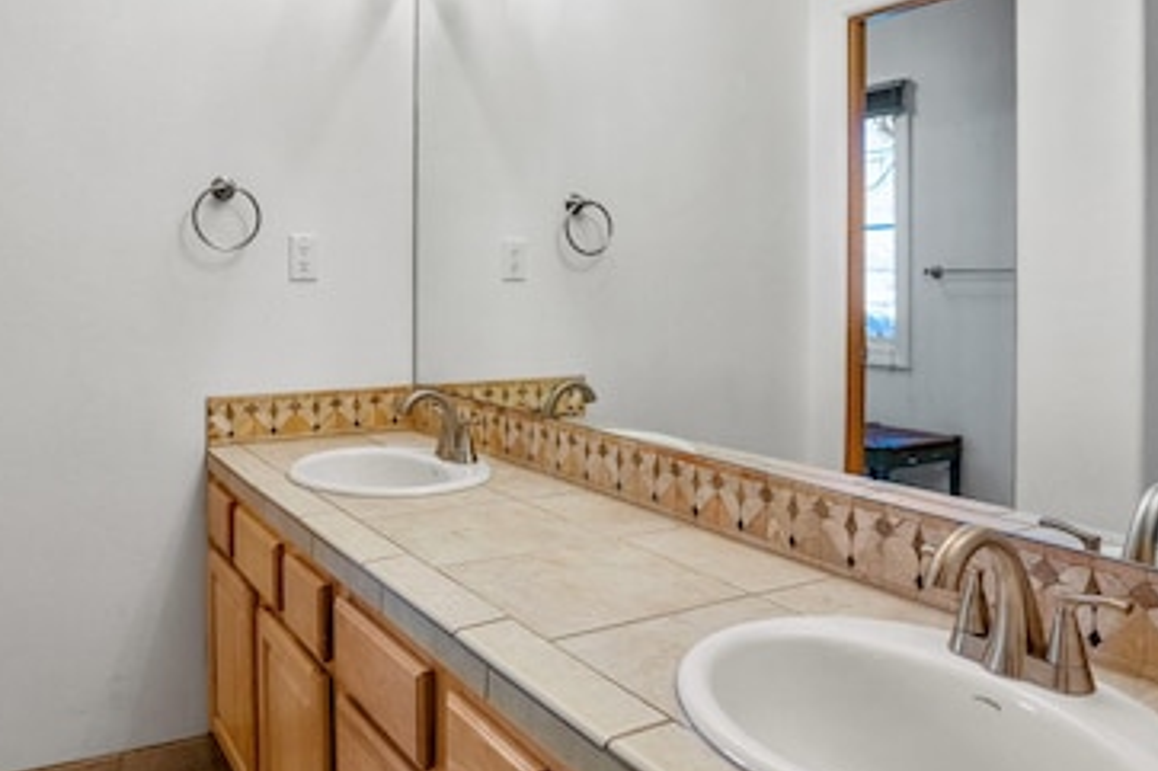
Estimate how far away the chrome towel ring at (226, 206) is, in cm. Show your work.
Edges: (224, 176), (224, 255)
Physical size ≈ 18.8 cm
Size in pixels = 255 - 176 = 79 px
Focal length ≈ 940 px
Distance from the camera = focal length * physical size / size in pixels = 940 * 18.8 / 79 = 223.7 cm
